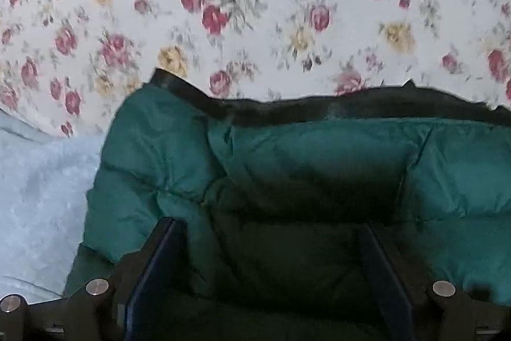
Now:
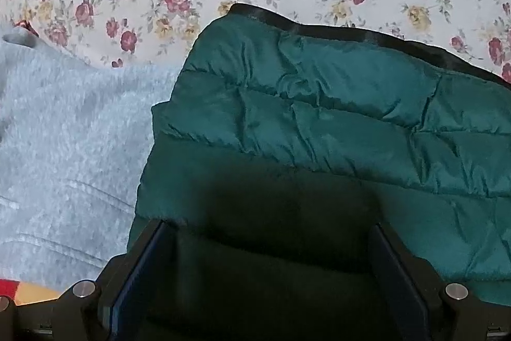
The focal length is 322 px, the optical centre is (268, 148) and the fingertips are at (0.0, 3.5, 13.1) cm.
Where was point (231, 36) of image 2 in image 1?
[149, 120]
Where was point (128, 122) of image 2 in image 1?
[68, 206]
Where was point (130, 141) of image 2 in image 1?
[72, 227]
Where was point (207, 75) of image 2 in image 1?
[121, 174]
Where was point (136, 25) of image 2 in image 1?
[78, 84]
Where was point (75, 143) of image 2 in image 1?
[24, 227]
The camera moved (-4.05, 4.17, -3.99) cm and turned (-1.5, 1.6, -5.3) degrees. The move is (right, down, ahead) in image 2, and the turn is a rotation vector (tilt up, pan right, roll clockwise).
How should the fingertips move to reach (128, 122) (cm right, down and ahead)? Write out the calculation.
Same point in image 1: (68, 206)
Lens distortion: too large to triangulate
Depth by eye ≈ 22.6 cm
Right of the camera ≈ -10.6 cm
Down from the camera ≈ -2.0 cm
From the fingertips = (right, down, depth) - fingertips = (-10.6, -2.0, 22.6) - (0.0, 3.5, 13.1) = (-10.6, -5.5, 9.5) cm
Would the fingertips close on that exact spot? no
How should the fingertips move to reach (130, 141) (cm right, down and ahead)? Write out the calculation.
Same point in image 1: (72, 227)
Lens distortion: too large to triangulate
Depth by eye ≈ 21.8 cm
Right of the camera ≈ -10.0 cm
Down from the camera ≈ -0.5 cm
From the fingertips = (right, down, depth) - fingertips = (-10.0, -0.5, 21.8) - (0.0, 3.5, 13.1) = (-10.0, -4.0, 8.7) cm
Would the fingertips close on that exact spot? no
